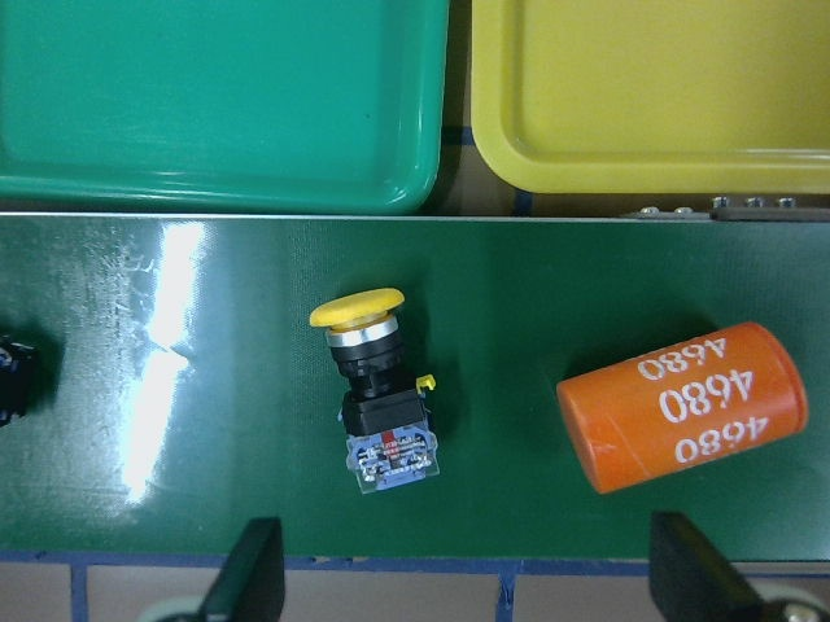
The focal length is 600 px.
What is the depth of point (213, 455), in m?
0.26
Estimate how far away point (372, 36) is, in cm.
31.0
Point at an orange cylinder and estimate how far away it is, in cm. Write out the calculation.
Pixel: (693, 402)
Opposite edges: (666, 347), (702, 462)
Apparent span = √((702 − 666)² + (462 − 347)²) = 121 px
Physical span ≈ 4.4 cm
Depth = focal length × physical span / apparent span = 600 × 4.4 / 121 = 21.8 cm
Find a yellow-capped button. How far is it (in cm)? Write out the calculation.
Pixel: (358, 310)
Opposite edges: (310, 321), (403, 298)
Apparent span = √((403 − 310)² + (321 − 298)²) = 96 px
Physical span ≈ 3.7 cm
Depth = focal length × physical span / apparent span = 600 × 3.7 / 96 = 23.1 cm
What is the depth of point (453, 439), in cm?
26.2
